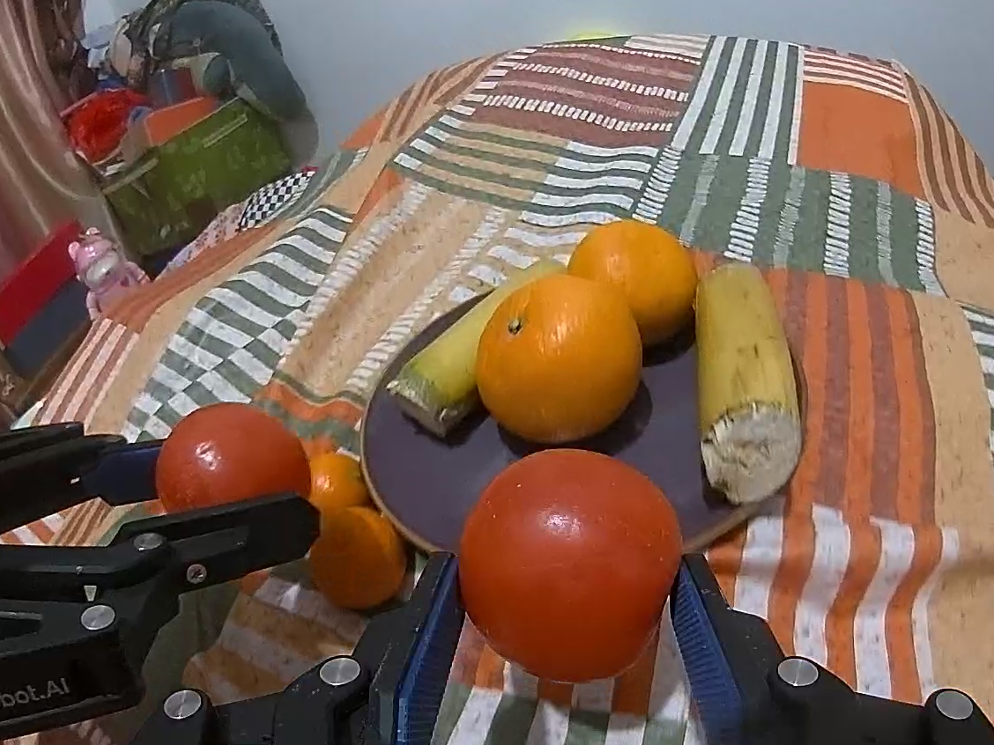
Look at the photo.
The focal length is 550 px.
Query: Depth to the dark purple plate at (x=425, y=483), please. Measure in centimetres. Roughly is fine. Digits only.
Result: 21
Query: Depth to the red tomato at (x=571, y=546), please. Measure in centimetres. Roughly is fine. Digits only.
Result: 10
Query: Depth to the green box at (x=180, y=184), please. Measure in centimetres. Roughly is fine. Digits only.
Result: 103
